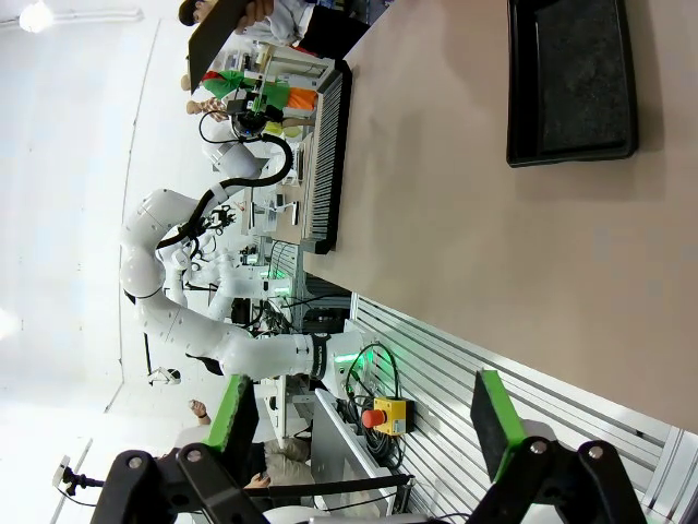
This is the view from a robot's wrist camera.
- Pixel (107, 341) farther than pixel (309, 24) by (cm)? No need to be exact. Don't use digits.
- two hundred thirty-seven centimetres
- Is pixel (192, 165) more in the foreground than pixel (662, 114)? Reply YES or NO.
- NO
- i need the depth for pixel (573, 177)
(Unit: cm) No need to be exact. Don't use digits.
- twenty-nine centimetres
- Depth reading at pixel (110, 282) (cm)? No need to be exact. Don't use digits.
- four hundred eighty-five centimetres
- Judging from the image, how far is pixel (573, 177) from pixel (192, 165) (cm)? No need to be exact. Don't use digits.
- five hundred forty centimetres
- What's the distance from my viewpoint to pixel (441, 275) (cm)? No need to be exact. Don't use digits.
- fifty centimetres
